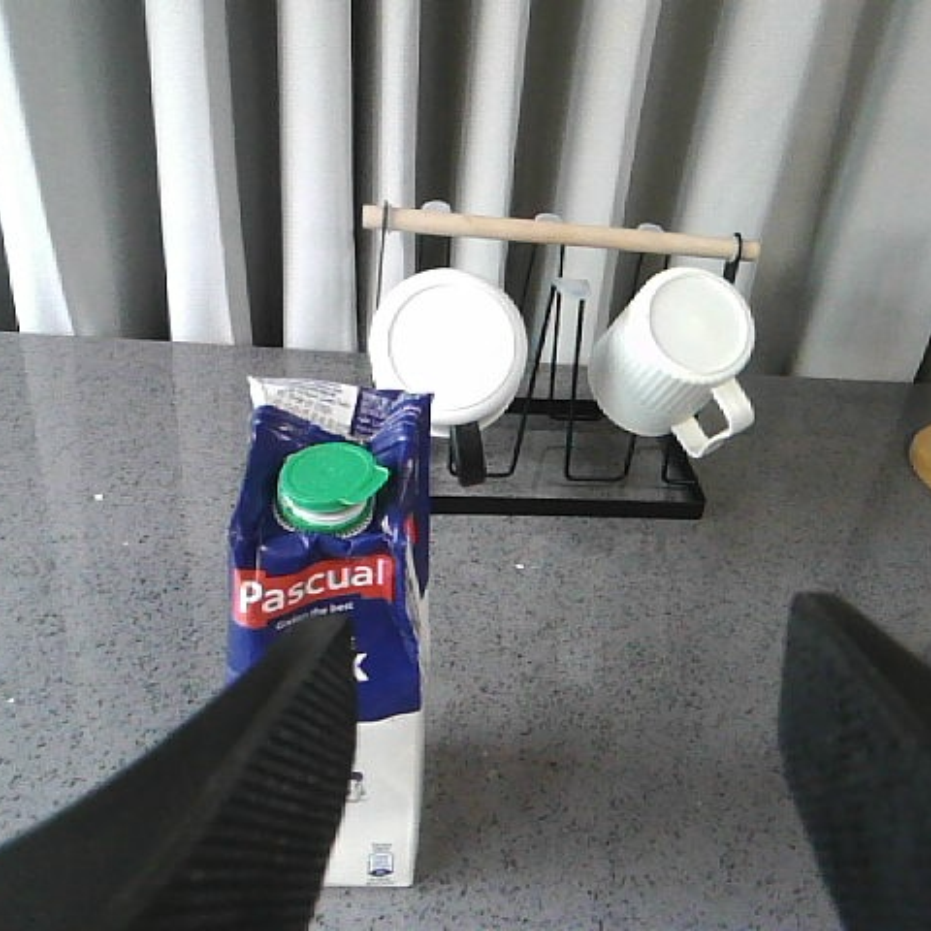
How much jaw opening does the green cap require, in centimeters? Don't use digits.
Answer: three centimetres
